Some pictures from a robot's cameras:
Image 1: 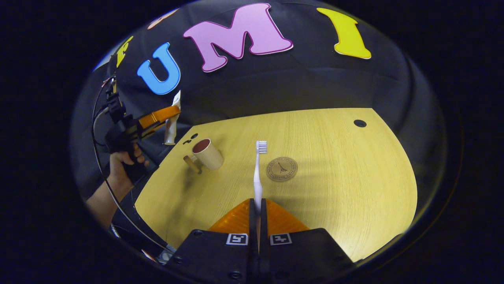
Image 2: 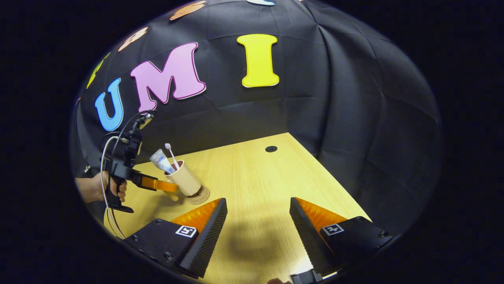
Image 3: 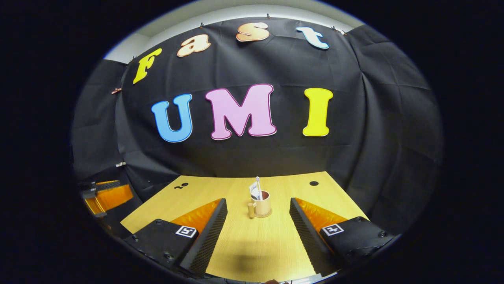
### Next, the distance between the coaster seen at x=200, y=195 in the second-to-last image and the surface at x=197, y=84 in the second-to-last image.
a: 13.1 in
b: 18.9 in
b

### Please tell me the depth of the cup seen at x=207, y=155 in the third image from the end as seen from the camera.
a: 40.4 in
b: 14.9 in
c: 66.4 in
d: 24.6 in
b

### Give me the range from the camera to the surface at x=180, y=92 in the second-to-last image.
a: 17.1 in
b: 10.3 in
a

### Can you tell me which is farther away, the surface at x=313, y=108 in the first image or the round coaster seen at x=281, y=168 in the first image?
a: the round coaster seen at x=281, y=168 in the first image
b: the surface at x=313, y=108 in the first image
b

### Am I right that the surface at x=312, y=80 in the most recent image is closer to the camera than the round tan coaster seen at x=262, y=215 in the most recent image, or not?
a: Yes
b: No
b

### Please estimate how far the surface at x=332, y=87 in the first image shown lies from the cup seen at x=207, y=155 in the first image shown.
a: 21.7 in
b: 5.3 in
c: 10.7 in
a

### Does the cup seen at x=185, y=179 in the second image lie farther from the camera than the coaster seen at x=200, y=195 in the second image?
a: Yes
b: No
b

